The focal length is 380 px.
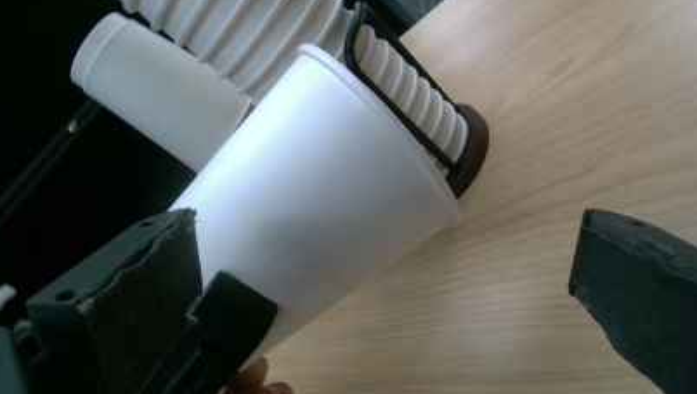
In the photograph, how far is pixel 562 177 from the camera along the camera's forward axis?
0.681ft

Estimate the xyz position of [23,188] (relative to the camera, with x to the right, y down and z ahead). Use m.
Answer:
(-0.780, -0.021, 0.906)

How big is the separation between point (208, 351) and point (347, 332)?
18.5 centimetres

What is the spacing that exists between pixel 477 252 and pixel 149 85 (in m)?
0.247

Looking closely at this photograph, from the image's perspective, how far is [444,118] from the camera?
260 millimetres

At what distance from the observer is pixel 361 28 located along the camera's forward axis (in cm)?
22.1

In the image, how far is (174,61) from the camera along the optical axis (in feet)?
0.891

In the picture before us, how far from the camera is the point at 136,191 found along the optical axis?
41.78 inches

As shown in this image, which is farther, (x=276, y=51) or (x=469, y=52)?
(x=469, y=52)

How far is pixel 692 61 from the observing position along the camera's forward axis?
18.4cm

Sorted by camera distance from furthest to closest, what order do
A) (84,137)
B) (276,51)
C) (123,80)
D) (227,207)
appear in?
(84,137)
(123,80)
(276,51)
(227,207)

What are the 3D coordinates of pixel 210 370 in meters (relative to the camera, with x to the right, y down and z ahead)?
(-0.042, 0.053, 0.114)

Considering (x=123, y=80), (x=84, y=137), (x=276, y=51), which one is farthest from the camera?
(x=84, y=137)

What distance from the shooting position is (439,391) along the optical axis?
19.9 centimetres

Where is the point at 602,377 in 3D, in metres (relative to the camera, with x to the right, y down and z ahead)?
(0.100, 0.071, 0.146)

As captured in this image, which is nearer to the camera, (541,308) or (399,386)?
(541,308)

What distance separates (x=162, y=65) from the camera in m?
0.266

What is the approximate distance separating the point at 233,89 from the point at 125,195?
3.028 ft

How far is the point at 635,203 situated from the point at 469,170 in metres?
0.104

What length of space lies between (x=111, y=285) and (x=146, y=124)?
25.5 centimetres

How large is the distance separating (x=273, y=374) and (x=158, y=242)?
1.004ft

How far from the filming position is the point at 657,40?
20.5 centimetres

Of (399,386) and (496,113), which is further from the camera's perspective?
(496,113)
